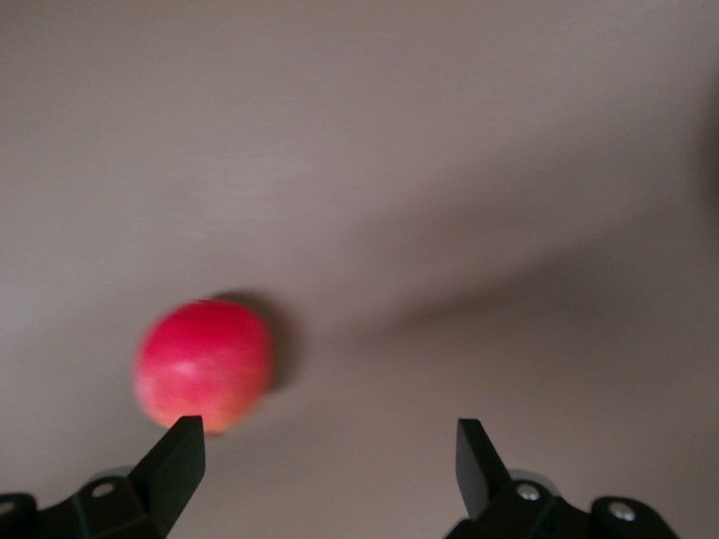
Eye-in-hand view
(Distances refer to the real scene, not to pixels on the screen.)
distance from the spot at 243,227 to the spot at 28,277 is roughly 0.162 m
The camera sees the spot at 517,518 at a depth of 0.096 m.
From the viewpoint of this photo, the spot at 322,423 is 0.299 m away.
